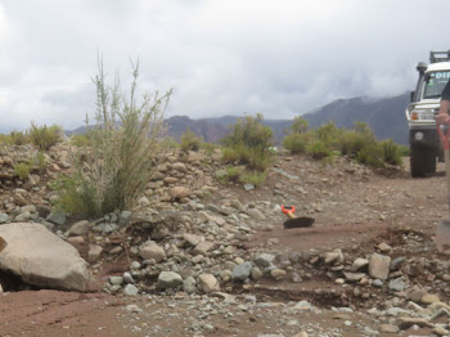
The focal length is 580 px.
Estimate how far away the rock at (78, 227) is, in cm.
693.4
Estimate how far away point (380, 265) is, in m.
5.51
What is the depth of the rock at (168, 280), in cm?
574.6
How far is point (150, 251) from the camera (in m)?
6.32
